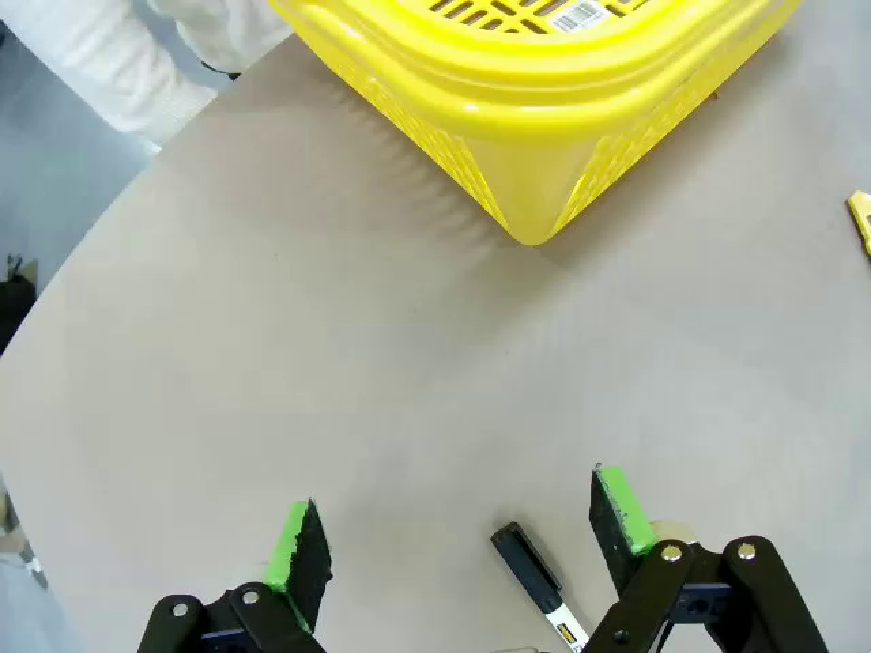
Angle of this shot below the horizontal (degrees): 77
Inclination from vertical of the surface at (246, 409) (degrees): 90
